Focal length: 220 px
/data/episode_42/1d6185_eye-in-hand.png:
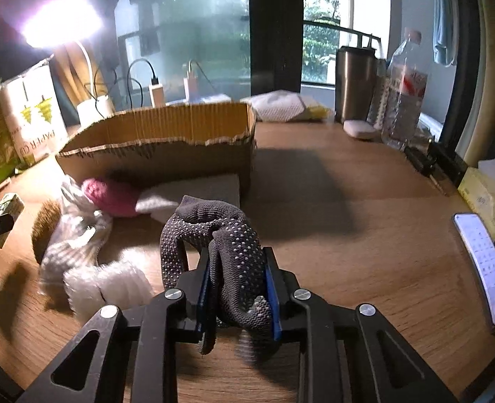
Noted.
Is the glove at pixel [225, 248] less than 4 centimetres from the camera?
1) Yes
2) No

2

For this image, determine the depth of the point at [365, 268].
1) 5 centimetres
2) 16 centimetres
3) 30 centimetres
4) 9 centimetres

2

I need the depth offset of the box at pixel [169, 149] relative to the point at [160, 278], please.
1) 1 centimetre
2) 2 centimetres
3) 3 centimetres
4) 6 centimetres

3

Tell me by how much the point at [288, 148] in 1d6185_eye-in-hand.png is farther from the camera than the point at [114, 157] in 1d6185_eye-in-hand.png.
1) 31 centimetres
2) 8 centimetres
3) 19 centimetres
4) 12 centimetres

4

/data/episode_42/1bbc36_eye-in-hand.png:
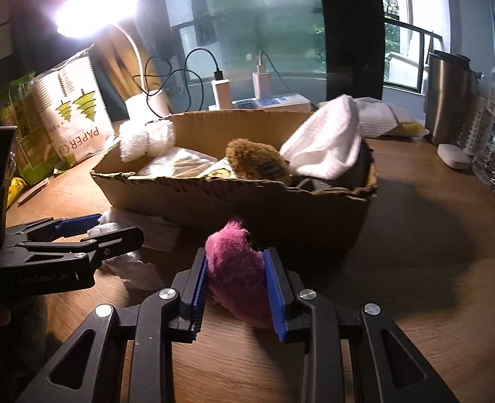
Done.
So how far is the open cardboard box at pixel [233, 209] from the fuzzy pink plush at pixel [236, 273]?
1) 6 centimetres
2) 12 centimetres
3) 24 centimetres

1

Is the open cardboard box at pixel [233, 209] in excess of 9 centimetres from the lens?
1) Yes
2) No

1

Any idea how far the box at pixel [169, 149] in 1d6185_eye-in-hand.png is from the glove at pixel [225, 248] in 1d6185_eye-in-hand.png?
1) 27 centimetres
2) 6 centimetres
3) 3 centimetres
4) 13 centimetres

4

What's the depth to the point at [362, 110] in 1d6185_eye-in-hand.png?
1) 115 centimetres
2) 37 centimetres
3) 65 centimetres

2

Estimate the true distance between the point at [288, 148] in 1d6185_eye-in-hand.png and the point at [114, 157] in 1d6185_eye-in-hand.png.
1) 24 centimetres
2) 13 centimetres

1

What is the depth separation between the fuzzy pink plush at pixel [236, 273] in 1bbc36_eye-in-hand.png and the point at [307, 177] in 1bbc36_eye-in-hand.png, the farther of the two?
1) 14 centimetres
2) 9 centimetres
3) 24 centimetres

2

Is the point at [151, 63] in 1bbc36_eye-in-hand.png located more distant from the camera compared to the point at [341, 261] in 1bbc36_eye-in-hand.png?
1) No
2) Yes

2

